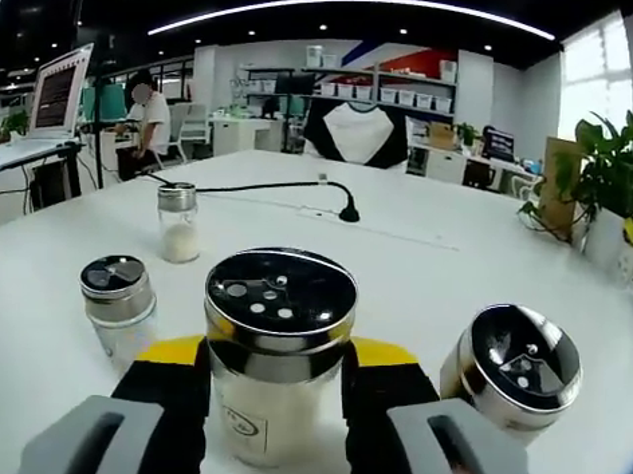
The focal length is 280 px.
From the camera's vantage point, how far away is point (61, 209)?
37.3cm

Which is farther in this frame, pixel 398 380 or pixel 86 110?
pixel 86 110

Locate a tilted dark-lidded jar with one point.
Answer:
[515, 363]

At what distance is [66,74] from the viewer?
0.405m

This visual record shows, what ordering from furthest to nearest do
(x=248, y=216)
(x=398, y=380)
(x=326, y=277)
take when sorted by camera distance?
(x=248, y=216) → (x=326, y=277) → (x=398, y=380)

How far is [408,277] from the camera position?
0.338 m

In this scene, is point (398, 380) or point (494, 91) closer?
point (398, 380)

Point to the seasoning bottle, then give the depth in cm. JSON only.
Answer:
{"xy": [276, 354], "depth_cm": 7.9}

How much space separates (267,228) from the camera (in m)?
0.425

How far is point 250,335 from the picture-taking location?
77 mm

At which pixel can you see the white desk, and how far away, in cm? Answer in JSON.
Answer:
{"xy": [413, 260], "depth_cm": 38.1}

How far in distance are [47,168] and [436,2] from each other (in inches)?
172.86

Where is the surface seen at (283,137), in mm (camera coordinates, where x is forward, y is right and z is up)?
(4151, -486, 1540)

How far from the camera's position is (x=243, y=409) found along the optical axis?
0.305ft

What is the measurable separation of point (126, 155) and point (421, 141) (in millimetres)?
2875

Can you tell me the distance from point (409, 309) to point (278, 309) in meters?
0.232

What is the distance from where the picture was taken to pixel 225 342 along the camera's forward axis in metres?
0.081

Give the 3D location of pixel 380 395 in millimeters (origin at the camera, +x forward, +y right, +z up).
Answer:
(71, 20, -46)

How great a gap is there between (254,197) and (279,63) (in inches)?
216.38

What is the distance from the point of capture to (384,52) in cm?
431.6

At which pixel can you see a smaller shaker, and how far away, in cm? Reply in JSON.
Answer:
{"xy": [177, 222], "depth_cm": 28.1}
